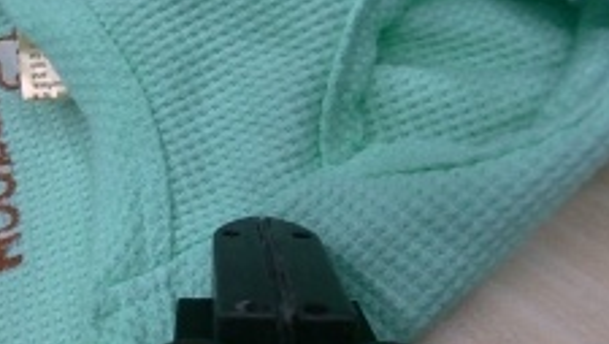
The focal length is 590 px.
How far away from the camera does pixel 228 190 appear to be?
0.324 feet

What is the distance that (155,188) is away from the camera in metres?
0.096

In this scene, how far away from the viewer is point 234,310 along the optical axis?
71mm

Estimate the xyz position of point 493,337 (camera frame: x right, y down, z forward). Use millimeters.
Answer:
(34, 30, 113)

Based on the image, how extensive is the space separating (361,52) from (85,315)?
6.5 cm

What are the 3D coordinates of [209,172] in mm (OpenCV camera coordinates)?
(-16, 0, 99)

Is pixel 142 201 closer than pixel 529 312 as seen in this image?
Yes

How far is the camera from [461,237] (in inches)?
3.73

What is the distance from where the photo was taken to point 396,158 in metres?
0.103

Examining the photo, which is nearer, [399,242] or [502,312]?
[399,242]

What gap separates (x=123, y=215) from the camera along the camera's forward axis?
9.4 cm

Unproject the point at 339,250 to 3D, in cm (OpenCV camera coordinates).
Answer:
(0.5, 1.2, 9.4)

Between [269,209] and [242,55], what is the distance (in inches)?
1.07

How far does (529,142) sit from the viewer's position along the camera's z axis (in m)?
0.102

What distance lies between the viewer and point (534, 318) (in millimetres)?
115

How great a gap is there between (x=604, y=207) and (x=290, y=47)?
0.070 metres

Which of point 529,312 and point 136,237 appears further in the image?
point 529,312

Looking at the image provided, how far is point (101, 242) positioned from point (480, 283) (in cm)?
6.2

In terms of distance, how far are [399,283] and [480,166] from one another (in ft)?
0.075

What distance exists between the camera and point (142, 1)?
104 mm
